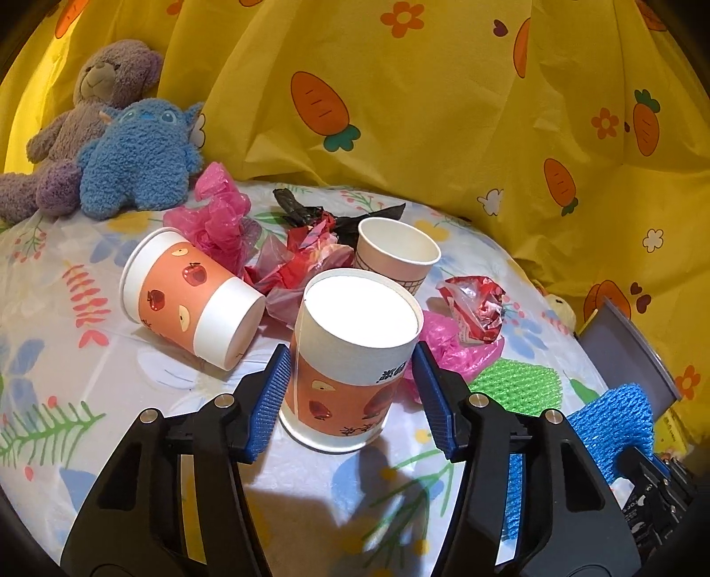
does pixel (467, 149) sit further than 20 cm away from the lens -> yes
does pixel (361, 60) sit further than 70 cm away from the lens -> no
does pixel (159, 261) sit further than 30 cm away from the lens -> no
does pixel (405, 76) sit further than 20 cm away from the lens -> yes
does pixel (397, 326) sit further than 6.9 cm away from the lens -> yes
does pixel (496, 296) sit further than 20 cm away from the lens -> yes
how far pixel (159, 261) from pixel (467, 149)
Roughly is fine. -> 45 cm
